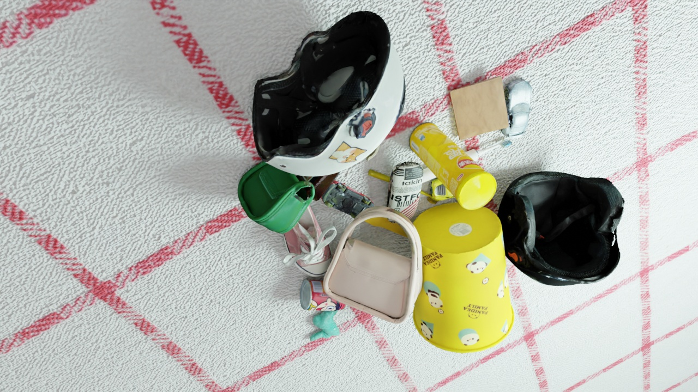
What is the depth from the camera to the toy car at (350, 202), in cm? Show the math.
Opposite edges: (330, 184), (372, 206)
True size parallel to the image plane ≈ 9.3 cm
Size in pixels = √((372 - 330)² + (206 - 184)²) = 47 px
Focal length ≈ 500 px
Distance from the camera = focal length × true size / size in pixels = 500 × 9.3 / 47 = 98.9 cm
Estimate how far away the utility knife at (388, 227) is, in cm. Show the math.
Opposite edges: (365, 221), (406, 235)
True size parallel to the image plane ≈ 9.3 cm
Size in pixels = √((406 - 365)² + (235 - 221)²) = 43 px
Distance from the camera = focal length × true size / size in pixels = 500 × 9.3 / 43 = 108.1 cm
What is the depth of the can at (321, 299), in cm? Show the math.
Opposite edges: (301, 305), (345, 305)
True size parallel to the image plane ≈ 9.7 cm
Size in pixels = 345 - 301 = 44 px
Distance from the camera = focal length × true size / size in pixels = 500 × 9.7 / 44 = 110.2 cm
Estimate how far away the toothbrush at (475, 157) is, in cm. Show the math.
Opposite edges: (423, 175), (511, 141)
True size parallel to the image plane ≈ 19.7 cm
Size in pixels = √((511 - 423)² + (175 - 141)²) = 94 px
Distance from the camera = focal length × true size / size in pixels = 500 × 19.7 / 94 = 104.8 cm
